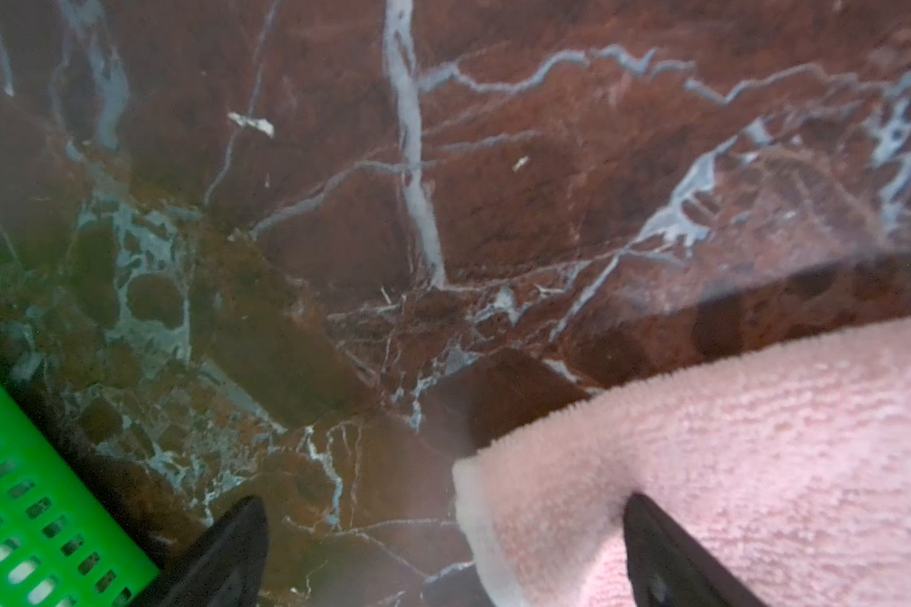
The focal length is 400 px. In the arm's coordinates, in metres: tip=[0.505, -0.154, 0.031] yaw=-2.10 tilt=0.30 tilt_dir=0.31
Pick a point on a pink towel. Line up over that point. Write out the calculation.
Pink towel: at (828, 454)
Spot straight below the gripper: (457, 468)
Error right in the image ≈ 0.077 m
Error up in the image ≈ 0.023 m
Image right, in the arm's axes = (cos(yaw), sin(yaw)) = (cos(-2.10), sin(-2.10)) = (-0.505, -0.863)
Image up, in the arm's axes = (-sin(yaw), cos(yaw)) = (0.863, -0.505)
Move = error right × image right + error up × image up = 0.077 × (-0.505, -0.863) + 0.023 × (0.863, -0.505) = (-0.019, -0.078) m
Goal = tip + move = (0.505, -0.154) + (-0.019, -0.078) = (0.486, -0.232) m
Distance to move = √((-0.019)² + (-0.078)²) = 0.080 m
Lined up to begin with (within 0.02 m)? 0.080 ≥ 0.02, so no
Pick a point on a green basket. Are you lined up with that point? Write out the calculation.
Green basket: at (7, 564)
Spot straight below the gripper: (457, 468)
Error right in the image ≈ -0.119 m
Error up in the image ≈ -0.023 m
Image right, in the arm's axes = (cos(yaw), sin(yaw)) = (cos(-2.10), sin(-2.10)) = (-0.505, -0.863)
Image up, in the arm's axes = (-sin(yaw), cos(yaw)) = (0.863, -0.505)
Move = error right × image right + error up × image up = -0.119 × (-0.505, -0.863) + (-0.023) × (0.863, -0.505) = (0.040, 0.114) m
Goal = tip + move = (0.505, -0.154) + (0.040, 0.114) = (0.545, -0.040) m
Distance to move = √(0.040² + 0.114²) = 0.121 m
Lined up (within 0.02 m)? 0.121 ≥ 0.02, so no
